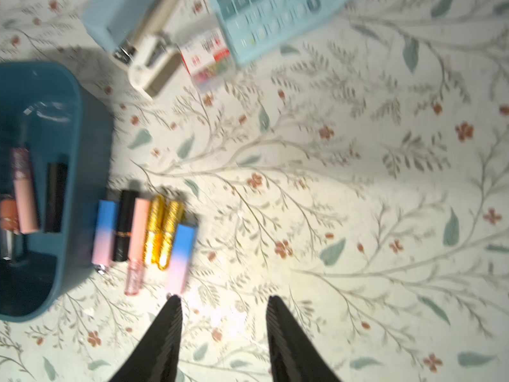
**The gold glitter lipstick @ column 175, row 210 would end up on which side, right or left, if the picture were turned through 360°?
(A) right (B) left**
B

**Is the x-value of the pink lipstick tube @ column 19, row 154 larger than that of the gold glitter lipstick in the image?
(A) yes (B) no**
B

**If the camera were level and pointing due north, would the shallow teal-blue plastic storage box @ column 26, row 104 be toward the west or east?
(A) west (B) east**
A

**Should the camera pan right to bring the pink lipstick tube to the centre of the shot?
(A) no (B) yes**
A

